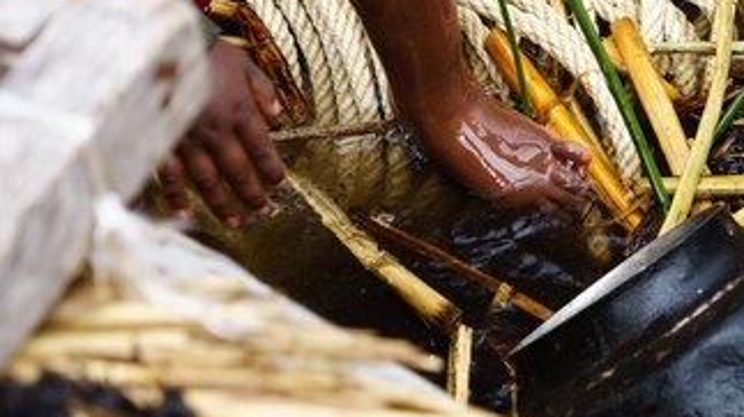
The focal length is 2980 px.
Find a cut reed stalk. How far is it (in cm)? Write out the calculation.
Pixel: (565, 130)
Edge pixels: (489, 33), (639, 222)
Span in the image = √((639 - 489)² + (222 - 33)²) = 241 px
True span ≈ 23.0 cm
Distance from the camera = focal length × true span / span in the image = 2980 × 23.0 / 241 = 284.4 cm
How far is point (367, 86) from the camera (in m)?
2.886
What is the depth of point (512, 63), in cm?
287.9
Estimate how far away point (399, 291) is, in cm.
262.0
